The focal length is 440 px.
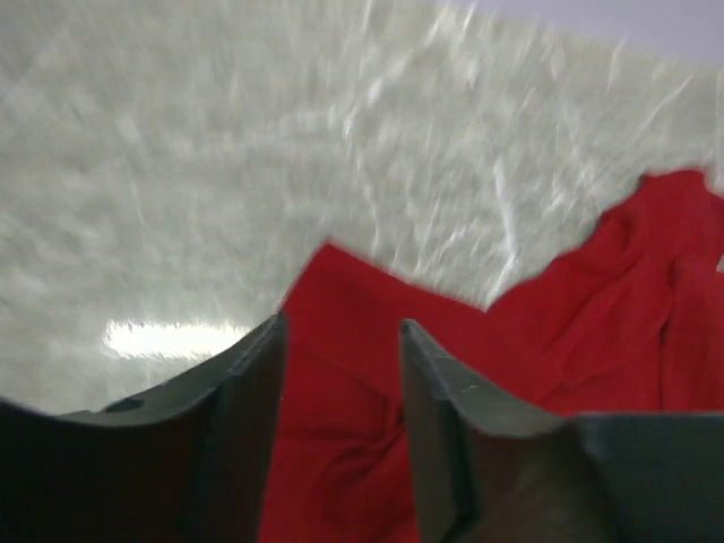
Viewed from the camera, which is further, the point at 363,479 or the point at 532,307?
the point at 532,307

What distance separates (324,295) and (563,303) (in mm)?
202

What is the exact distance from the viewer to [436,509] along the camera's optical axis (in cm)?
8.0

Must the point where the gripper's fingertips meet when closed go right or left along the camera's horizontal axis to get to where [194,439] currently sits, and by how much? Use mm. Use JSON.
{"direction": "left", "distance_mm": 21}

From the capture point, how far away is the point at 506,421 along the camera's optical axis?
67mm

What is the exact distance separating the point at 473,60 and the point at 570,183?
151 mm

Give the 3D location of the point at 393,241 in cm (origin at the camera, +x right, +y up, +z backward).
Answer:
(2.6, 2.7, -36.0)

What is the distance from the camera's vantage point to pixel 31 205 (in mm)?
298

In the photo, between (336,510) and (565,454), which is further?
(336,510)

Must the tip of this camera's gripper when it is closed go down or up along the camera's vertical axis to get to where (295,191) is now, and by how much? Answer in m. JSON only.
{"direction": "up", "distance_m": 0.083}

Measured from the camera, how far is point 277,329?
0.133 metres

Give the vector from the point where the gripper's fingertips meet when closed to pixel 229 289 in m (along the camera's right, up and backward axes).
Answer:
(-0.089, 0.007, -0.169)

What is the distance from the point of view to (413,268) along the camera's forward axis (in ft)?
1.178

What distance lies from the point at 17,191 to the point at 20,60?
0.101 meters

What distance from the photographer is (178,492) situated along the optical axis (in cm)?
6.5

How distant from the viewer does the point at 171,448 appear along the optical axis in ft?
0.202

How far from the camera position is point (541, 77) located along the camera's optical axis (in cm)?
44.1

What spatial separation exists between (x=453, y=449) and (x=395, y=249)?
296mm

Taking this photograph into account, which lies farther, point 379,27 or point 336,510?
point 379,27

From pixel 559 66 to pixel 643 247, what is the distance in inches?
8.20

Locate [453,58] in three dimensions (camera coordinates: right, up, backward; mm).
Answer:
(88, 205, -417)

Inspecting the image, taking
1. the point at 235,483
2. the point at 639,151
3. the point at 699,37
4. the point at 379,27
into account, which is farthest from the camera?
the point at 699,37

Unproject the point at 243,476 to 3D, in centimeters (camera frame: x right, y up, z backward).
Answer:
(-2.6, -4.5, -9.9)

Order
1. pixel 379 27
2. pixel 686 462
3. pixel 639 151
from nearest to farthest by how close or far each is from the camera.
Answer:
pixel 686 462, pixel 379 27, pixel 639 151

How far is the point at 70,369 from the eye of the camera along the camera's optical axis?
0.282 meters

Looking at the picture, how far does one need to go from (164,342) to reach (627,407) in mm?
358

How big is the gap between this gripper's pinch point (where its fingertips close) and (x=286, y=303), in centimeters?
18.2
